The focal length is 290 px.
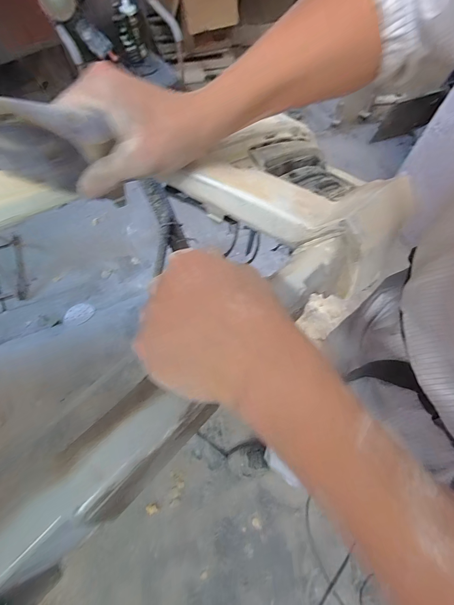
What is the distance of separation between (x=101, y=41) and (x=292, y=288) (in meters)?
1.820

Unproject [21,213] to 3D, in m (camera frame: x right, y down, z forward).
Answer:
(-0.166, -0.072, 0.235)

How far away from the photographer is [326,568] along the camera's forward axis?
986 mm

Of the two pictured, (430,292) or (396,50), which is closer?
(396,50)

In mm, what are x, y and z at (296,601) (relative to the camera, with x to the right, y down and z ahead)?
(222, 954, 928)

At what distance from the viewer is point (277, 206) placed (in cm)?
29.3

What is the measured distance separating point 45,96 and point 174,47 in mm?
965

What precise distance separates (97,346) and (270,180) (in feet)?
4.004

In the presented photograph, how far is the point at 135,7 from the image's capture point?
1.426 m

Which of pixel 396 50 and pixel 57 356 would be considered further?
pixel 57 356

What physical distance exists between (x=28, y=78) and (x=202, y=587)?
280.1cm

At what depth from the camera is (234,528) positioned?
1.033 meters

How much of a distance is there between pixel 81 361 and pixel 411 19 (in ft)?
4.590

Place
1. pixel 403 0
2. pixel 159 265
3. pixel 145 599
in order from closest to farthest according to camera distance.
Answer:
pixel 403 0, pixel 159 265, pixel 145 599

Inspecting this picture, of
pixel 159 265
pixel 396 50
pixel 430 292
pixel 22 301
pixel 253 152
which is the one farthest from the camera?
pixel 22 301

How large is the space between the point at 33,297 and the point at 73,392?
573 mm

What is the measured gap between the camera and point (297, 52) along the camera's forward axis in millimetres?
240

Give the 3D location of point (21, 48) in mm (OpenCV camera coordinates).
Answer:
(-1214, -1501, 1719)

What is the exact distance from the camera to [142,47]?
60.20 inches

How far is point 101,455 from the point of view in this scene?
0.516ft

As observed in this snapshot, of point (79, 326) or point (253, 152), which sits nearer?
point (253, 152)

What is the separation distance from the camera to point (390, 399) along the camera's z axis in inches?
14.68

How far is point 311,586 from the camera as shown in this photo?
0.939 m
